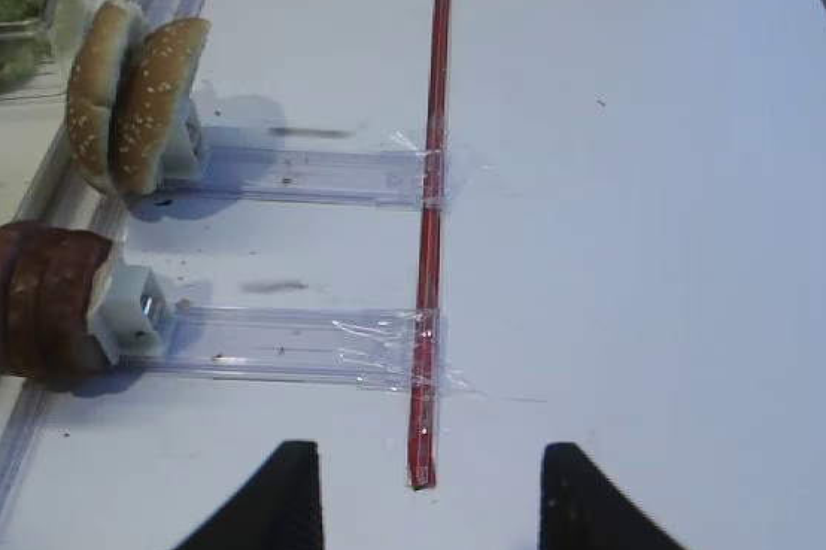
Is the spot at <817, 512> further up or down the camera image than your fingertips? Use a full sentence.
In the camera image, the spot at <817, 512> appears further down.
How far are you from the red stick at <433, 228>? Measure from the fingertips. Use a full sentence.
The gap from the gripper tips to the red stick at <433, 228> is around 25.7 cm.
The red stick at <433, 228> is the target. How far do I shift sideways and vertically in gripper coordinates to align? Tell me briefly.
Shift 0.3 cm right and 3.7 cm down.
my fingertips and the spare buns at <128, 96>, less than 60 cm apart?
yes
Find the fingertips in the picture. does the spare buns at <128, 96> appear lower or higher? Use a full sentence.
In the picture, the spare buns at <128, 96> appears higher than the fingertips.
